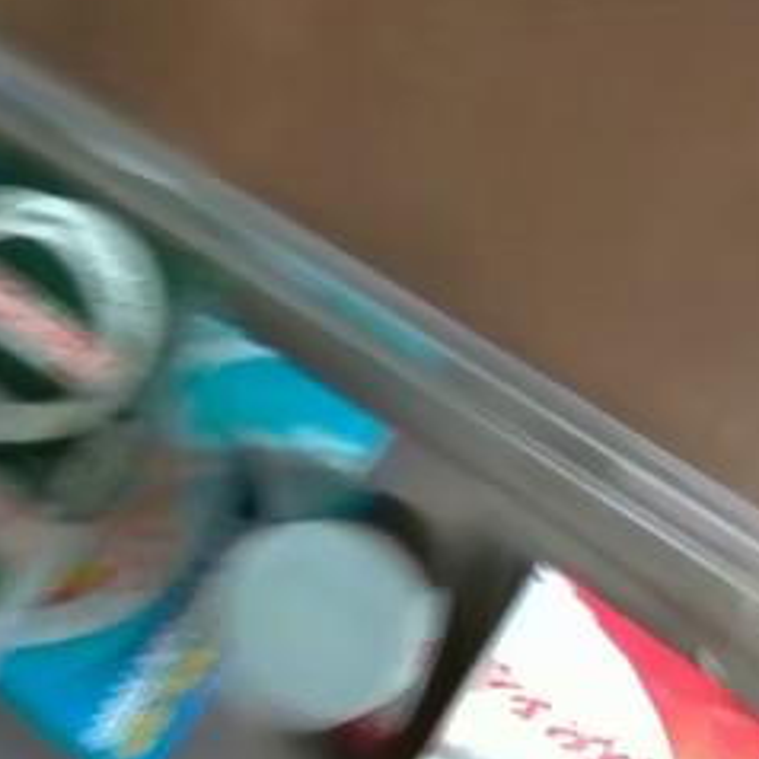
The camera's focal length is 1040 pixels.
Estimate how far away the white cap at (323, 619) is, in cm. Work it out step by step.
Actual size ≈ 4.3 cm
Edges: (296, 525), (351, 715)
Size in the image = √((351 - 296)² + (715 - 525)²) = 198 px
Distance = focal length × actual size / size in the image = 1040 × 4.3 / 198 = 22.6 cm
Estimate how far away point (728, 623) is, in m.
0.253
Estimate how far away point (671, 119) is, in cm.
27.3
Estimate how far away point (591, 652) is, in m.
0.226
